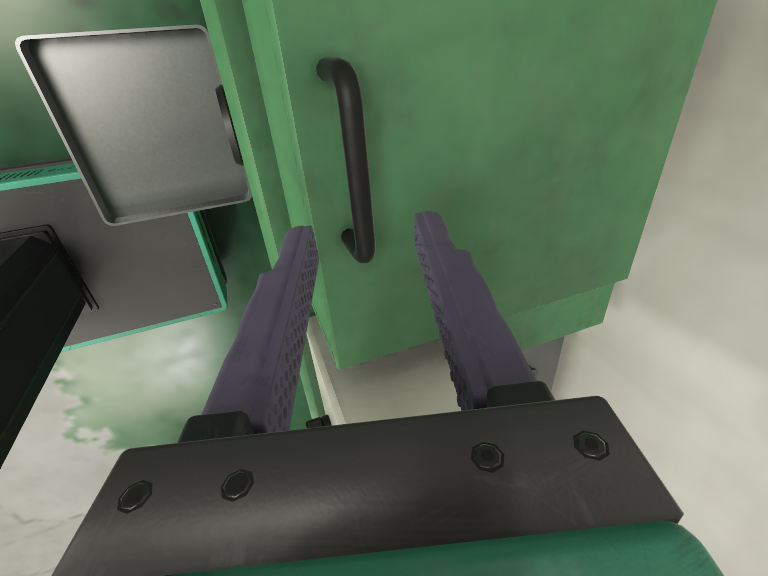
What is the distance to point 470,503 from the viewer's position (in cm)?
5.1

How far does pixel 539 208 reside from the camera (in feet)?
1.025

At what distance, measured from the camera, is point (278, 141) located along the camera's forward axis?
0.304m

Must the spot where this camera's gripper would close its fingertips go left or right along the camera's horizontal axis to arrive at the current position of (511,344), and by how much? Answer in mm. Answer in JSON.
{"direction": "right", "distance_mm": 38}

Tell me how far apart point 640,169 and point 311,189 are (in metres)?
0.286

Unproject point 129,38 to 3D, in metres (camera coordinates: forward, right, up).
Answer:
(0.417, -0.277, 0.272)

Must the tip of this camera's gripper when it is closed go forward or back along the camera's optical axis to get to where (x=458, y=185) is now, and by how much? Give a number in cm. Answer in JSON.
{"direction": "forward", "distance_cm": 10.8}

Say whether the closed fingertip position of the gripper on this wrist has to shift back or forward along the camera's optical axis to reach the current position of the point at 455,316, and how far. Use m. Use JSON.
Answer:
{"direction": "back", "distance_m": 0.066}

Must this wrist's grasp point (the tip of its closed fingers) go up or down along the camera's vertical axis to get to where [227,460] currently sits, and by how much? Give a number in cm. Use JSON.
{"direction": "down", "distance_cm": 4.9}

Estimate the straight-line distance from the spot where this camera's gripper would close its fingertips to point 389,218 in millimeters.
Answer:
105

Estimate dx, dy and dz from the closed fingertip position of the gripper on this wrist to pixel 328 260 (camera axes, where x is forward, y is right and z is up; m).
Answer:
(0.100, -0.031, -0.003)

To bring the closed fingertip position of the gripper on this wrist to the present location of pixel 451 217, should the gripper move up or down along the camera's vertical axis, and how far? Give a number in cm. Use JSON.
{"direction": "up", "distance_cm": 3.0}

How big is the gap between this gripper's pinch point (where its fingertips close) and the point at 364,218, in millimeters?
47

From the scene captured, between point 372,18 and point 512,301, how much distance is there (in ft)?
0.827

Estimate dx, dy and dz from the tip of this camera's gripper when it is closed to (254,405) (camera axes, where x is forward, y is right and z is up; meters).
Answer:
(-0.084, -0.020, -0.048)

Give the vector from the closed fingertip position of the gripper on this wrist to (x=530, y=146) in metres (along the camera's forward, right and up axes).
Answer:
(0.114, 0.115, 0.081)

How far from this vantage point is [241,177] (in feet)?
1.725

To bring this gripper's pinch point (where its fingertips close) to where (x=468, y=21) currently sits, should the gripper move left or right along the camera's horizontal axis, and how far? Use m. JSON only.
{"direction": "right", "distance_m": 0.057}

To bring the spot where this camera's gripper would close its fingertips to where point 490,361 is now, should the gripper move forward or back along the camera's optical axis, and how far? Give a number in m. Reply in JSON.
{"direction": "back", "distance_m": 0.082}

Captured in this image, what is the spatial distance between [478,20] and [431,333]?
229 mm
